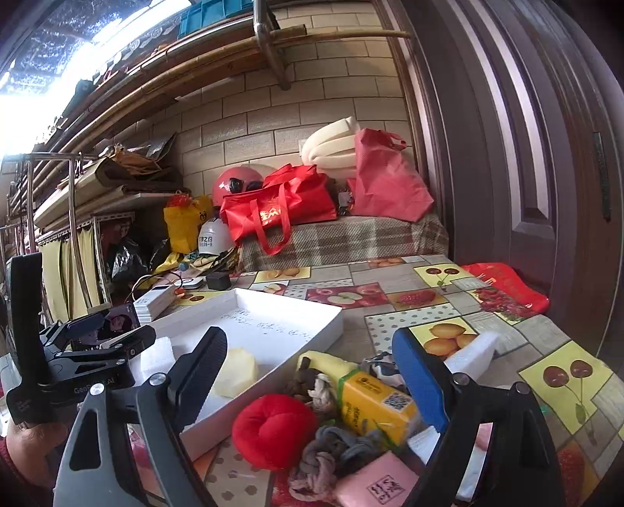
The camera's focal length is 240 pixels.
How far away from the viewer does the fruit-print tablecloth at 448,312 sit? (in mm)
350 millimeters
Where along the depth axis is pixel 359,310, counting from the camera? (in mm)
414 millimeters
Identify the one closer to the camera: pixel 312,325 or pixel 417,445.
pixel 417,445
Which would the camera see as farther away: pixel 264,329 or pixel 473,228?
pixel 473,228
